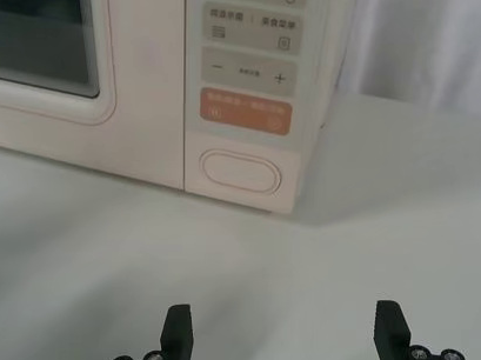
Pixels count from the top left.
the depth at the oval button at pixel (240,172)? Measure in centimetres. About 32.1 centimetres.
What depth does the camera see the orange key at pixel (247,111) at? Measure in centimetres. 29.4 centimetres, roughly.
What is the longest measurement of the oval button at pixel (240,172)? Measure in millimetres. I'd guess 58 millimetres.
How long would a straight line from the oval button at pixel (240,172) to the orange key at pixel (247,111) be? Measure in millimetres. That's roughly 48 millimetres.
